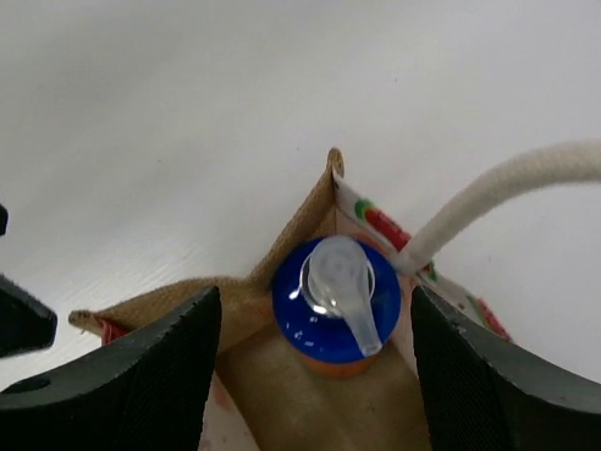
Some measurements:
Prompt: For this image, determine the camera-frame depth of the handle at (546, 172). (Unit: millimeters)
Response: 113

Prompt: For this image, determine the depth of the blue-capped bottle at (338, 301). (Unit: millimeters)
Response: 158

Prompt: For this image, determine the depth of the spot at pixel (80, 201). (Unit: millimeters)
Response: 382

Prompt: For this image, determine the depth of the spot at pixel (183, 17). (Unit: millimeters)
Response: 447

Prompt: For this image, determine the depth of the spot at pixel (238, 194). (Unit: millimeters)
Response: 373

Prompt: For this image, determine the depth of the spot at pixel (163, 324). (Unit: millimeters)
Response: 112

